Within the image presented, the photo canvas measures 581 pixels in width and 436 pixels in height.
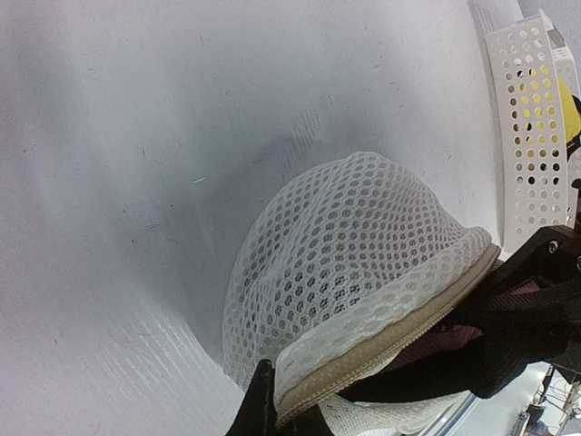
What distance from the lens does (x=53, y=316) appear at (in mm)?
113

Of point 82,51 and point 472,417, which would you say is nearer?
point 82,51

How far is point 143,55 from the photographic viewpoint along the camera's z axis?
0.125m

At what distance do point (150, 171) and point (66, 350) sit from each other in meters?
0.099

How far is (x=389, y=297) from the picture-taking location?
0.246 feet

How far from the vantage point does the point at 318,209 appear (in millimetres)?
119

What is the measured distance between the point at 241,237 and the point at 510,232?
0.322 m

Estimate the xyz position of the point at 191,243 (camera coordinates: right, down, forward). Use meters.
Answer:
(-0.044, 0.015, 0.145)

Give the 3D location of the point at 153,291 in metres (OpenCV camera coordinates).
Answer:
(-0.062, 0.037, 0.137)

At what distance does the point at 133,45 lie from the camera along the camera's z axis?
12.2 cm

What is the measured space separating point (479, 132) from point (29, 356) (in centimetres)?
39.4

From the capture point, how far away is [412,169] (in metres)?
0.215

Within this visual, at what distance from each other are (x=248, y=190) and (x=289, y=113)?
0.157ft

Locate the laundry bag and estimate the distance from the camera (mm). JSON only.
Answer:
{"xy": [345, 245], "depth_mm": 104}

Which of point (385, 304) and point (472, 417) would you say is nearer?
point (385, 304)

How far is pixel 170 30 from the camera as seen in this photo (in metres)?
0.129

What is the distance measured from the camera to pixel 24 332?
0.106m

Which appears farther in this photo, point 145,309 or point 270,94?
point 270,94
